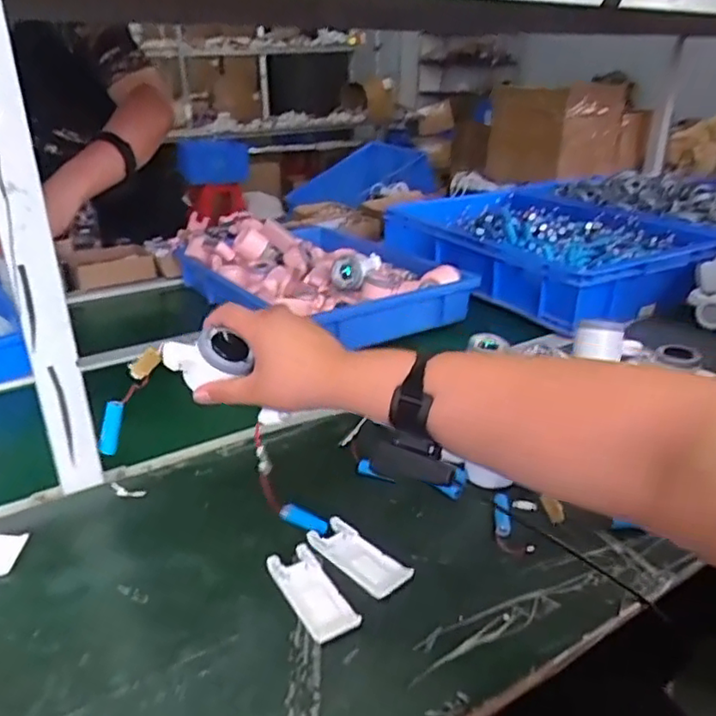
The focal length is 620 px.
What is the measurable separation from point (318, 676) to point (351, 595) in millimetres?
80

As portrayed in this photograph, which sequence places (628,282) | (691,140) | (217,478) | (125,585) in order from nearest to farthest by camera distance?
(125,585)
(217,478)
(628,282)
(691,140)

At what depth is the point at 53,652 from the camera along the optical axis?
0.493 meters

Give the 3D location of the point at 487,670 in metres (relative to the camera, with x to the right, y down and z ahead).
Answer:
(0.099, 0.239, 0.478)

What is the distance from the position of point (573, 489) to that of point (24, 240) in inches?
19.54

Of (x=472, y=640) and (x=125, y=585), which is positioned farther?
(x=125, y=585)

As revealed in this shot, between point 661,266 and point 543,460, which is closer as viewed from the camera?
point 543,460

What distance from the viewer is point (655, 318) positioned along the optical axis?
1087 millimetres

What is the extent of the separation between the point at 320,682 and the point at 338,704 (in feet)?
0.073

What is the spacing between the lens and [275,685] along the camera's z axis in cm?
46.4

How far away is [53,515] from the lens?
0.620 m

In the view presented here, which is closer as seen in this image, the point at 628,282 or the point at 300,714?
the point at 300,714

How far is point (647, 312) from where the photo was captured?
1082 mm

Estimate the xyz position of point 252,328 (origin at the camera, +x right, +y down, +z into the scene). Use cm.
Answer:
(-9.7, -2.7, 57.6)

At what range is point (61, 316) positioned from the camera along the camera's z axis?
58.4 cm

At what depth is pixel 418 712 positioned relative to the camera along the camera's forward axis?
0.445 metres

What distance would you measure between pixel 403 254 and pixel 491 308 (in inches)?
8.61

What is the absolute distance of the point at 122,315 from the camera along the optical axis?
51.07 inches

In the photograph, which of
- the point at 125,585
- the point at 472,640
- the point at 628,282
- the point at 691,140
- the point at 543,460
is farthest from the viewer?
the point at 691,140

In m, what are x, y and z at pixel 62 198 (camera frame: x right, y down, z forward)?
(-0.492, -0.265, 1.040)

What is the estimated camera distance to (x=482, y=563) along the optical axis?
57.5cm

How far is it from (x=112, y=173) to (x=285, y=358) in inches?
25.73

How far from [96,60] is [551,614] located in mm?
1178
